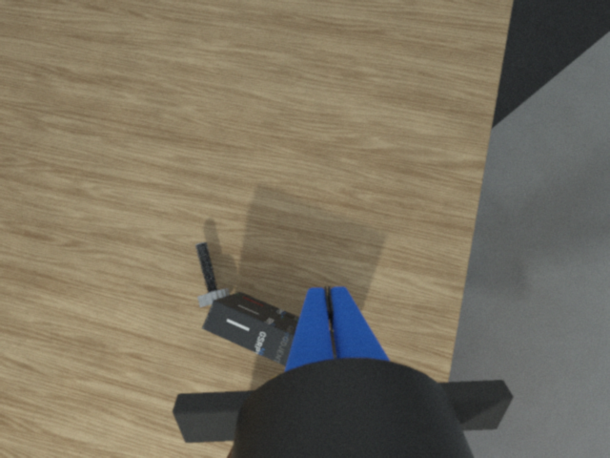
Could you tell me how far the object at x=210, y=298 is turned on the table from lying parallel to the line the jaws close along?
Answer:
Roughly 76°.
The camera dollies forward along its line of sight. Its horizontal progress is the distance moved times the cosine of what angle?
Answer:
Roughly 83°.
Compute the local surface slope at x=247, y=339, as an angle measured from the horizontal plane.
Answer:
Roughly 0°.
